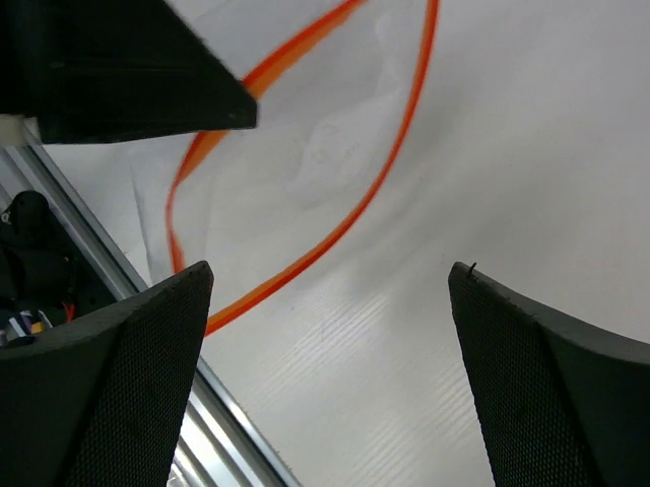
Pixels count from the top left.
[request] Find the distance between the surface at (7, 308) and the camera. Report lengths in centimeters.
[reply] 35.5cm
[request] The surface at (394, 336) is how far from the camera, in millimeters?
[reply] 341mm
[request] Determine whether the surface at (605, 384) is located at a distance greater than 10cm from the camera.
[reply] No
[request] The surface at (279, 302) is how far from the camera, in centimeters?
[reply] 36.4cm
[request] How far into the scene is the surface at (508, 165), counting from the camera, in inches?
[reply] 12.9in
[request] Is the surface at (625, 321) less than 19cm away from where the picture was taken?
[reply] No
